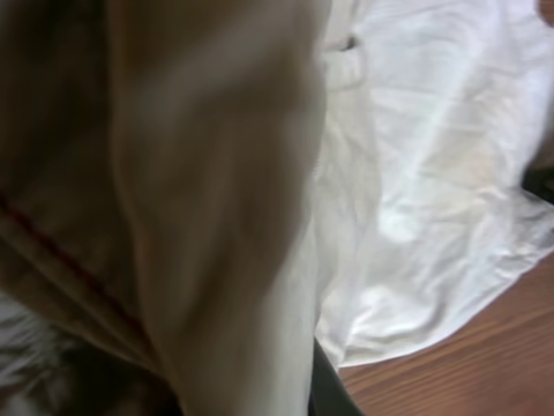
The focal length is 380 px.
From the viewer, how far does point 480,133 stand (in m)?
0.33

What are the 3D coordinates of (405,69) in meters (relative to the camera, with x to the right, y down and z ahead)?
(0.099, -0.106, 0.292)

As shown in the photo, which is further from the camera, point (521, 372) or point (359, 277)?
point (521, 372)

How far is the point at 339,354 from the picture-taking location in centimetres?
33.6

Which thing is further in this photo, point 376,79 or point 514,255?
point 514,255

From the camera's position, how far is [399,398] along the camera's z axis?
0.37m

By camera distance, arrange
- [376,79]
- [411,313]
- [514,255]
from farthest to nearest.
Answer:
[514,255] > [411,313] > [376,79]

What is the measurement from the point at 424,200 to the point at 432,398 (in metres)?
0.21

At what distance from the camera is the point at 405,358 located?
36.4cm

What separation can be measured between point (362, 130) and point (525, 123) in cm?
18.1

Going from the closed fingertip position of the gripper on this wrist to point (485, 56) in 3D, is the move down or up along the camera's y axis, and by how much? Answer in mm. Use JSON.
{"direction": "up", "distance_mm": 159}

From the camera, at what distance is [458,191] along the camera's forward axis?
338 millimetres

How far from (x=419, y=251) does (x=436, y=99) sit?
130 millimetres

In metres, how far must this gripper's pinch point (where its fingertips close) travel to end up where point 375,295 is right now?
0.26

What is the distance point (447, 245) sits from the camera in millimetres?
348

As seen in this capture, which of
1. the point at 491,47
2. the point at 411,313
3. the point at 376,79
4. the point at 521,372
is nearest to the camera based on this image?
the point at 376,79

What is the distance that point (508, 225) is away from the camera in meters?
0.37

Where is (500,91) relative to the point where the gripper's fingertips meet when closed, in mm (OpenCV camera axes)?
(196, -134, 232)

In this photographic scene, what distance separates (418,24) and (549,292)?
319mm

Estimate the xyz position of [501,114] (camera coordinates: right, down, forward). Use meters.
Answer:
(0.196, -0.081, 0.333)

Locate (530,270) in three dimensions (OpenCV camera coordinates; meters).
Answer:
(0.260, 0.065, 0.391)

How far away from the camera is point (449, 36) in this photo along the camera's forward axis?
0.980 feet

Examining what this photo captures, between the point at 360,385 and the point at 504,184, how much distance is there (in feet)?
0.76

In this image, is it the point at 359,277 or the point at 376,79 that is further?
the point at 359,277

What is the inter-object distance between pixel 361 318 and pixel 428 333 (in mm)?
81

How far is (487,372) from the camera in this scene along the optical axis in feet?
1.33
